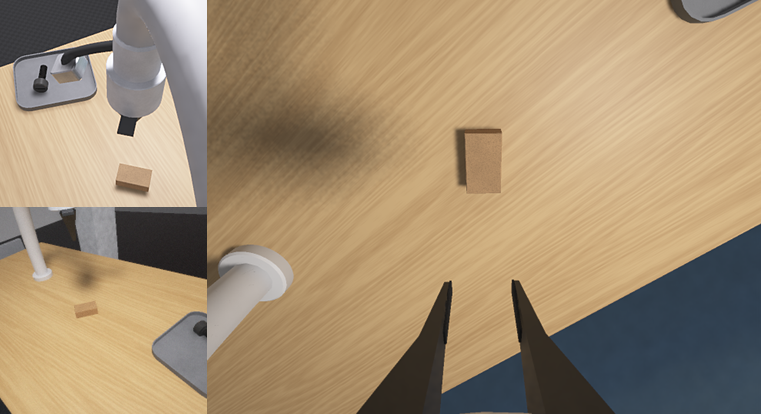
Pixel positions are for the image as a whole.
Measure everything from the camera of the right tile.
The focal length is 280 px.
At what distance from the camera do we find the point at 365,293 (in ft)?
1.432

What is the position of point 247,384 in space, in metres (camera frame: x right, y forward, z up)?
(-0.448, 0.534, -0.338)

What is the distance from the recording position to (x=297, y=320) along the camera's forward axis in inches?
18.15

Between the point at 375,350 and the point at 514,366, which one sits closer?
the point at 375,350

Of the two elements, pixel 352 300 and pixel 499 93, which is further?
pixel 352 300

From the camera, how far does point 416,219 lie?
379mm

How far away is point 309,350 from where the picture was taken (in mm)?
493

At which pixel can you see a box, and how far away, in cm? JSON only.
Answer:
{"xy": [484, 160], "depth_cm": 31.8}

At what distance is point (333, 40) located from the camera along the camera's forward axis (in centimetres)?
28.5

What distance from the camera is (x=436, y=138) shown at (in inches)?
13.02

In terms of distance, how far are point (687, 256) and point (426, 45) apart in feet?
1.469

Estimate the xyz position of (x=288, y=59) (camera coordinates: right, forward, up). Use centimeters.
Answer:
(-20.2, 29.2, 15.3)

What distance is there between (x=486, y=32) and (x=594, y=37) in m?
0.111

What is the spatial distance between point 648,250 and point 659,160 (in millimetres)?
138

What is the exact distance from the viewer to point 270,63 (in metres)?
0.294

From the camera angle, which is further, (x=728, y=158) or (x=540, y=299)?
(x=540, y=299)

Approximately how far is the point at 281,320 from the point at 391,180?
325 mm

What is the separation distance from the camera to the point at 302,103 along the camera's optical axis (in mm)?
312
